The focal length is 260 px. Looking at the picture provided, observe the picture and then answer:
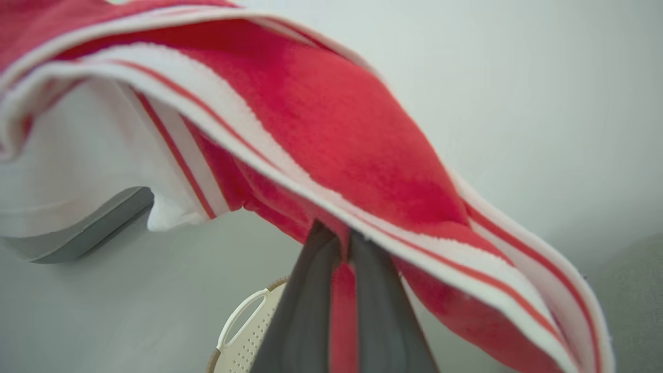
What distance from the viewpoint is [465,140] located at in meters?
0.427

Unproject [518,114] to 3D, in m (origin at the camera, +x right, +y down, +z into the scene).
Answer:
(0.268, -0.102, 0.357)

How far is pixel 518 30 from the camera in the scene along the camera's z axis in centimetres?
30.4

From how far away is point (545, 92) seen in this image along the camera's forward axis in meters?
0.323

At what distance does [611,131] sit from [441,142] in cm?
21.7

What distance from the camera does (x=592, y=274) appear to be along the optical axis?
424mm

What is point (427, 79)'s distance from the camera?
1.335 ft

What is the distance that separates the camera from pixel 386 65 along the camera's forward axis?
0.435 meters

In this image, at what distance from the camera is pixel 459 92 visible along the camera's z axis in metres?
0.390

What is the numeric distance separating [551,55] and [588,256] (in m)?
0.341

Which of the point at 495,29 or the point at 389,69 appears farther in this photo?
the point at 389,69

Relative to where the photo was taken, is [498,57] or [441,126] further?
[441,126]

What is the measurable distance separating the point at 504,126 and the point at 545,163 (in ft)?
0.266

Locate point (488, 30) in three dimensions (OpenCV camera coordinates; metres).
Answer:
(0.205, -0.200, 0.323)

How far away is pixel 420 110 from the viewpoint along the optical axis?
1.458ft

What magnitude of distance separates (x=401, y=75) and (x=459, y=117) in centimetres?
11.8

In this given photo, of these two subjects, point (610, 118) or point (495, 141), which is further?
point (495, 141)
